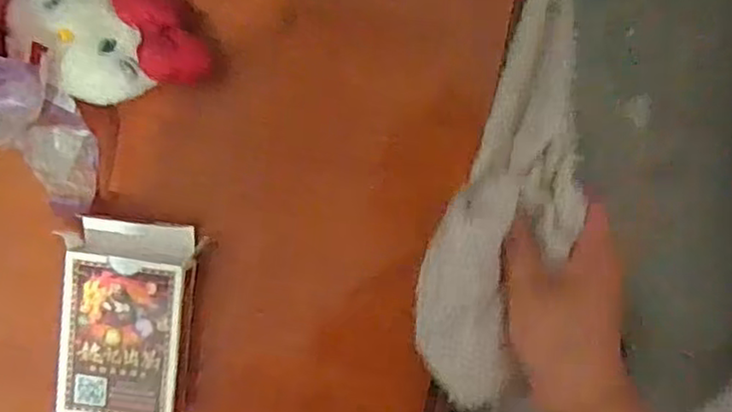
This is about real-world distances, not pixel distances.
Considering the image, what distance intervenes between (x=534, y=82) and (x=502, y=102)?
0.073 ft

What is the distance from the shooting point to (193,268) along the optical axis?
1.170 ft

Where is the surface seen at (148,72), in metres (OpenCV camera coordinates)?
(-0.101, -0.063, 0.323)

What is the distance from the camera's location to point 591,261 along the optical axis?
32.5 centimetres

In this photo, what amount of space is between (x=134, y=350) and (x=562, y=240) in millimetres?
227

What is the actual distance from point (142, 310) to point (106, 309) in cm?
1.8

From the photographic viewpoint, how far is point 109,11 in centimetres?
32.2

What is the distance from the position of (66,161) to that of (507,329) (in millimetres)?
237

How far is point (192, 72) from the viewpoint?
12.97 inches

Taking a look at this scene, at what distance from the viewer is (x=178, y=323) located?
13.70 inches

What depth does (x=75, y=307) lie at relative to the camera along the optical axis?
35.3cm

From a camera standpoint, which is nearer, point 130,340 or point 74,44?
point 74,44

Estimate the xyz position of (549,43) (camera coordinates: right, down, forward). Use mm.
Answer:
(96, -85, 336)

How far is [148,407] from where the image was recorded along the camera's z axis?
35.4 centimetres

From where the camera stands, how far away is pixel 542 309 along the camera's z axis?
1.051ft

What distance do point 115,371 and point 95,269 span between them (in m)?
0.054

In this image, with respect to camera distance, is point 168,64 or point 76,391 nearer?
point 168,64

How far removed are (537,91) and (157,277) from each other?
0.216m

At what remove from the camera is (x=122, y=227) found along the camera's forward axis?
354mm

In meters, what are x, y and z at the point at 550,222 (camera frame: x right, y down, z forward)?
(0.096, 0.008, 0.331)
